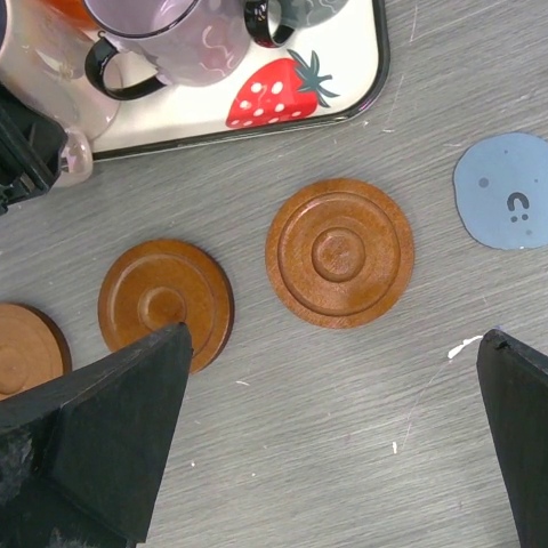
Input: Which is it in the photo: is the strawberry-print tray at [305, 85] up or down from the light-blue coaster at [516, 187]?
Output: up
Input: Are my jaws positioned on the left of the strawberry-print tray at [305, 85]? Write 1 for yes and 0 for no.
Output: 0
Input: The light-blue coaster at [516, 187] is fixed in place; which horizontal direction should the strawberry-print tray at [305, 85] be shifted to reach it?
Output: right
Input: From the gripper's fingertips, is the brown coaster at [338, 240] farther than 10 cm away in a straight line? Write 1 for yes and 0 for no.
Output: 1
